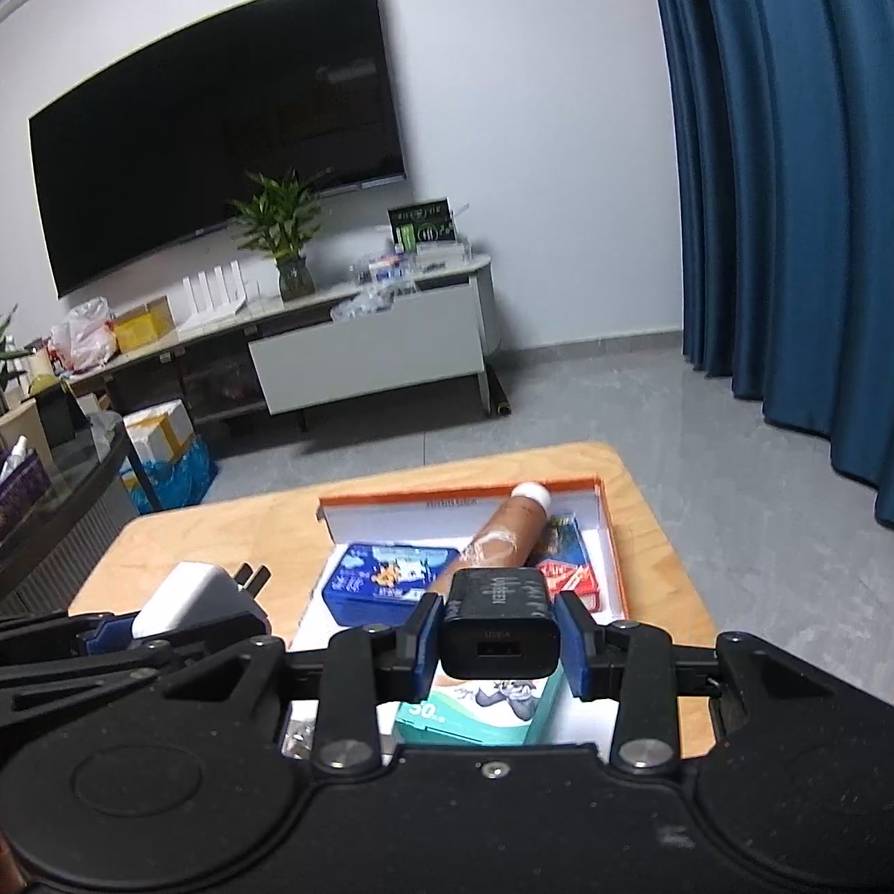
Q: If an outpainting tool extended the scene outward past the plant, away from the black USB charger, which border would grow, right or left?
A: left
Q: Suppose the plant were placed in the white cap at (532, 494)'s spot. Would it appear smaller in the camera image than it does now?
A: no
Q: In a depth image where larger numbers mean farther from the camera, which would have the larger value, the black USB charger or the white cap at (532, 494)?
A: the white cap
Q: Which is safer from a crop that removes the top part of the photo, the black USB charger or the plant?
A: the black USB charger
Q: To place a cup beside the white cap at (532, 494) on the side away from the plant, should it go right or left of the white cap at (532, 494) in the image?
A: right
